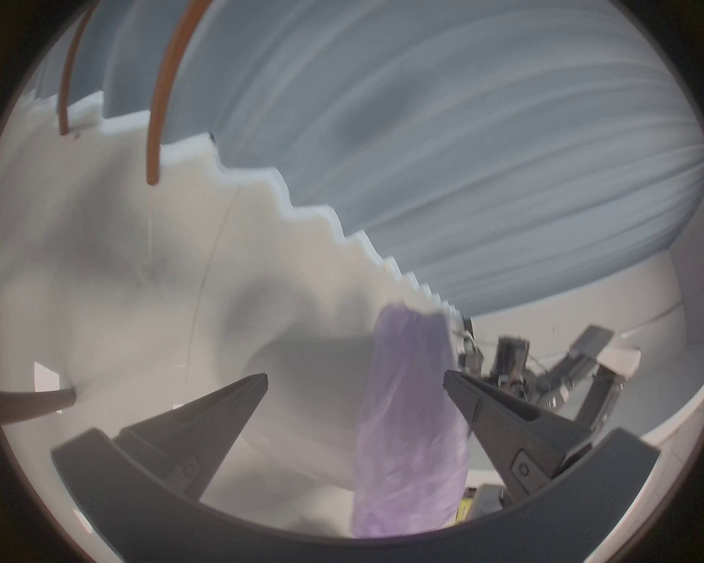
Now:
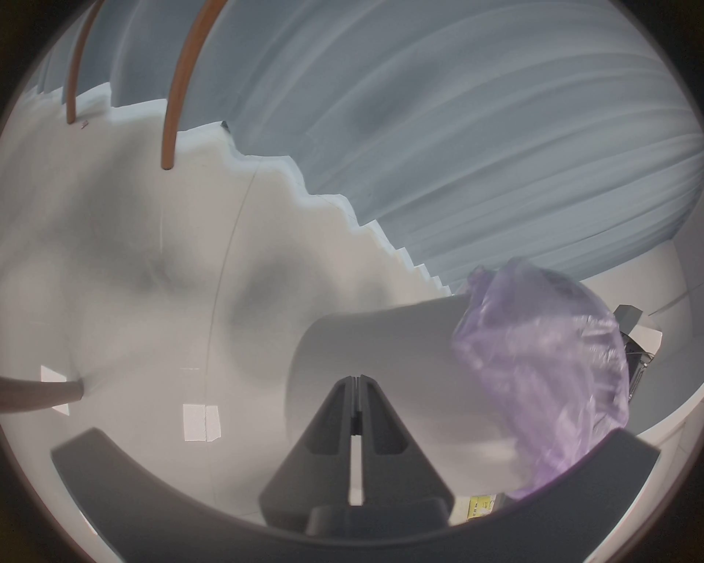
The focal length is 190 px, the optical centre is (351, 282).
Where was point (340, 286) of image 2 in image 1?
[322, 299]
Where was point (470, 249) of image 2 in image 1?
[458, 261]
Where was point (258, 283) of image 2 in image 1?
[238, 297]
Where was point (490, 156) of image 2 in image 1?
[476, 170]
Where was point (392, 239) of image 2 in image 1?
[379, 249]
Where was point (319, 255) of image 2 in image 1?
[301, 268]
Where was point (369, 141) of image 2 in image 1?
[350, 156]
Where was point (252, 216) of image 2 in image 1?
[235, 229]
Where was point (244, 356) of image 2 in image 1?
[223, 367]
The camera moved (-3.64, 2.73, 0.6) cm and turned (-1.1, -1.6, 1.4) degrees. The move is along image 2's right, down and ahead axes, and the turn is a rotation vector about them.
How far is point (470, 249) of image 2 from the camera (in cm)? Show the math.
Same point in image 1: (458, 261)
Lens distortion: too large to triangulate
Estimated depth: about 83.3 cm
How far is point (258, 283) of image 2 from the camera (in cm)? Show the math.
Same point in image 1: (238, 297)
Lens distortion: too large to triangulate
Estimated depth: about 35.9 cm
